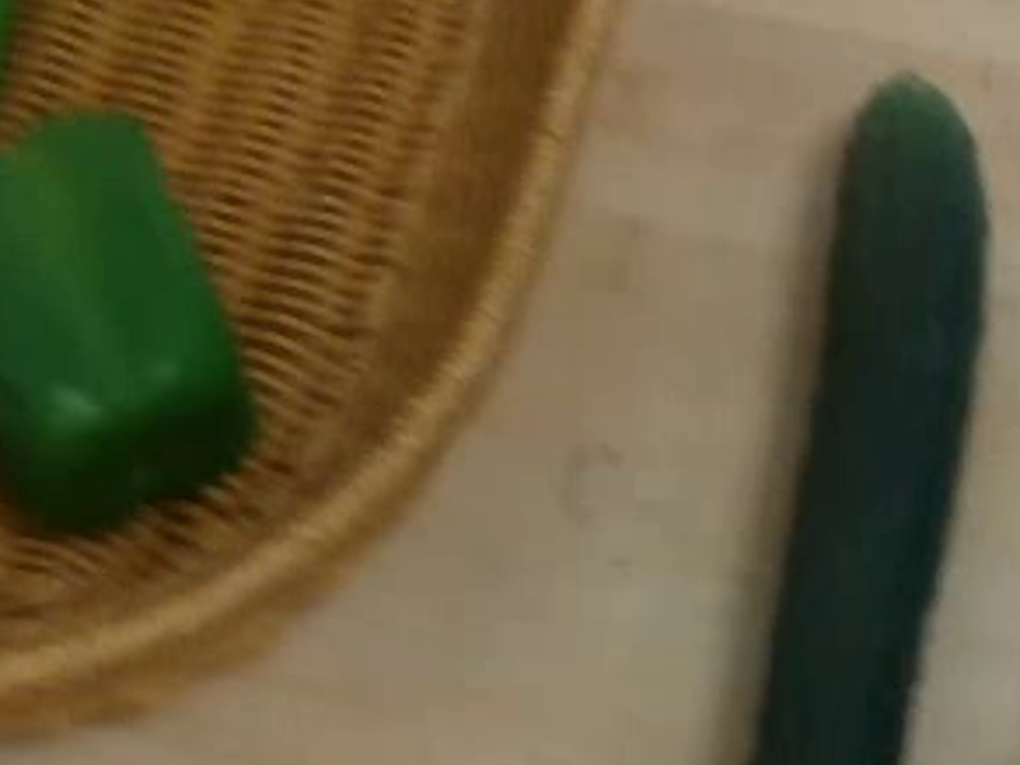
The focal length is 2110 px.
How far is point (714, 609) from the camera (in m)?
0.495
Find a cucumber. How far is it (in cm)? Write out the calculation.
Pixel: (906, 281)
Opposite edges: (776, 606), (924, 634)
Size in pixels = √((924 − 776)² + (634 − 606)²) = 151 px
Real size ≈ 3.3 cm
Depth = focal length × real size ÷ size in pixels = 2110 × 3.3 ÷ 151 = 46.1 cm
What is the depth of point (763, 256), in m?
0.538
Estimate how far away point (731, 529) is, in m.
0.504
